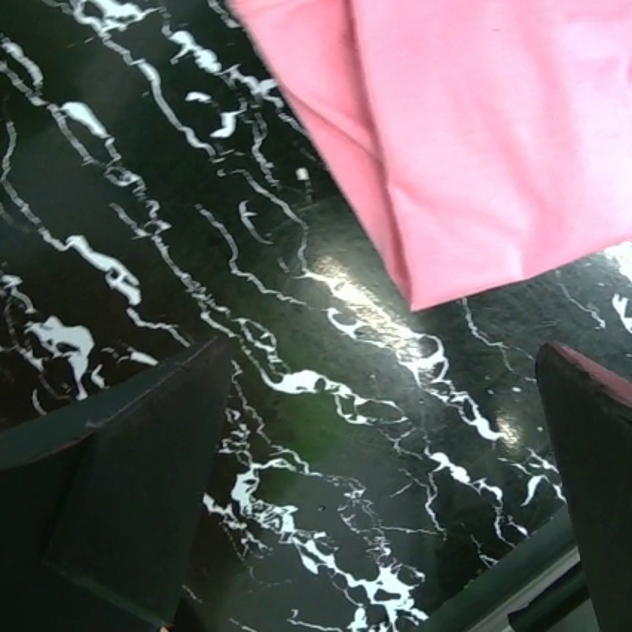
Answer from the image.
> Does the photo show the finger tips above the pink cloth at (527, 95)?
No.
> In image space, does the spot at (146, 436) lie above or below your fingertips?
Below.
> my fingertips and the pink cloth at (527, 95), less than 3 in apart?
No.
